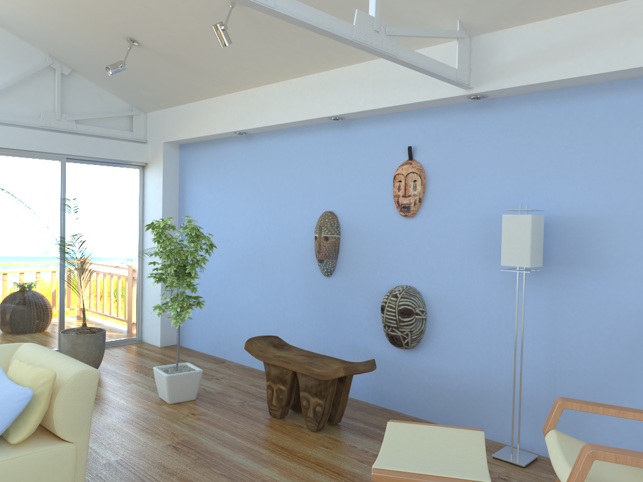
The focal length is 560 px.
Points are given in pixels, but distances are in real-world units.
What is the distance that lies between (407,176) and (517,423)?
70.1 inches

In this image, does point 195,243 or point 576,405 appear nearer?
point 576,405

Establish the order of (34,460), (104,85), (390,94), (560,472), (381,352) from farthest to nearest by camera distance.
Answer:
(104,85) → (381,352) → (390,94) → (34,460) → (560,472)

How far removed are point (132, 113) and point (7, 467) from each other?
4.40 meters

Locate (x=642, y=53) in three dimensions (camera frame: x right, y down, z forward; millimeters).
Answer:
(1617, -944, 2803)

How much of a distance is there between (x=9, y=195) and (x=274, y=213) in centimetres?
251

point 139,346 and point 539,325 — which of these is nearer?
point 539,325

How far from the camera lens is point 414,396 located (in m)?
4.00

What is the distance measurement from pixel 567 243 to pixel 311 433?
1.99 m

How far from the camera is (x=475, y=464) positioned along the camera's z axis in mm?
2299

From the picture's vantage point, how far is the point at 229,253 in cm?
548

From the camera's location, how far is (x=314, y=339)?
4684 mm

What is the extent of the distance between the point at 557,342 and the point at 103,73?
15.5 feet

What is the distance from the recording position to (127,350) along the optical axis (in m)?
5.82

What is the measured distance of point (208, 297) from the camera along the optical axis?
18.8 ft

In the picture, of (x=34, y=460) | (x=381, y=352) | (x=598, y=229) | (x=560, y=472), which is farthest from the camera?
(x=381, y=352)

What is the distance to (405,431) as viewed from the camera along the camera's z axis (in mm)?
2595

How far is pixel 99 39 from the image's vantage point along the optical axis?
4836 millimetres

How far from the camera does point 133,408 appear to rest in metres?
4.04

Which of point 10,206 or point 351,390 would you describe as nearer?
point 351,390

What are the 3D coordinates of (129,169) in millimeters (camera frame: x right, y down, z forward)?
(-2110, -791, 6126)

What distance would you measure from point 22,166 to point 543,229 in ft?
15.3

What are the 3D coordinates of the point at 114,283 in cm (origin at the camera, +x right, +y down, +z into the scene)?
(-225, 47, 605)
